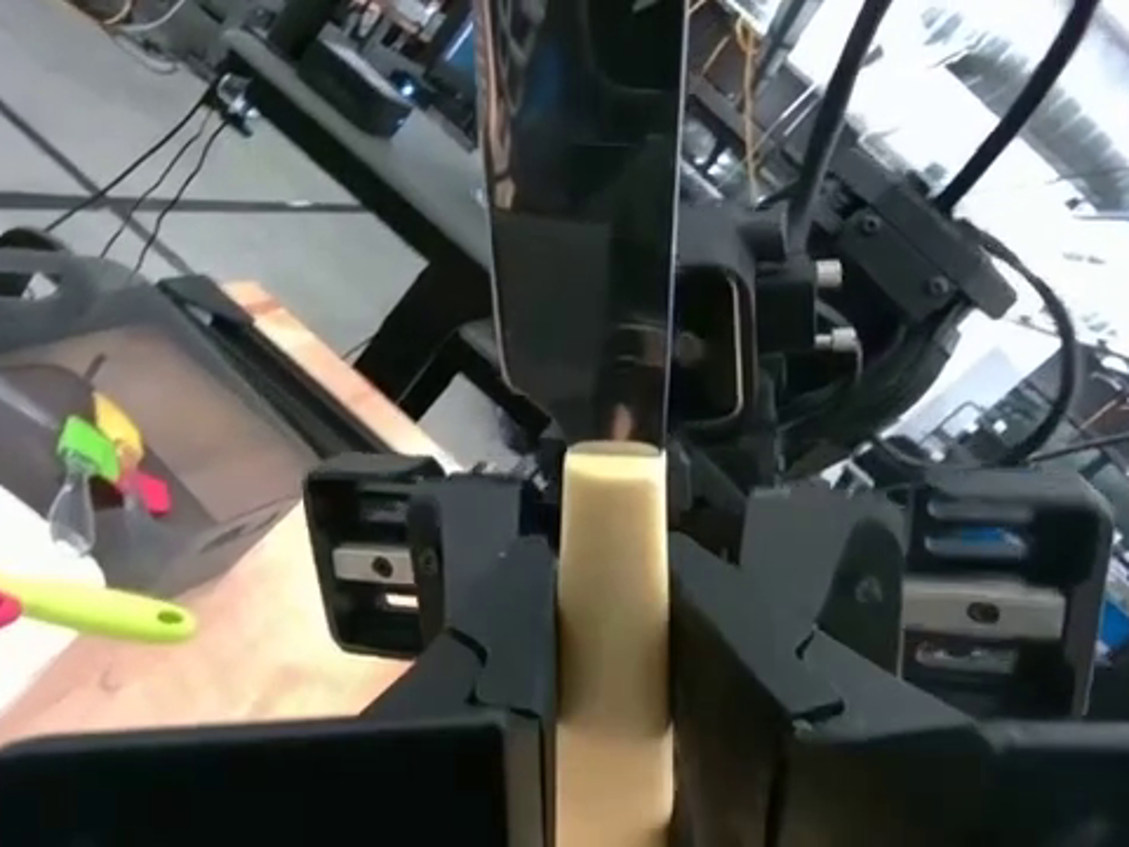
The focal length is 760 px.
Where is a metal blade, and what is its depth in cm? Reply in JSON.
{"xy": [577, 215], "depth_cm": 9.8}
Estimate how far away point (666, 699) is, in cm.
9.1
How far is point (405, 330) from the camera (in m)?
0.95
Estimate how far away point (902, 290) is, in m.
0.22
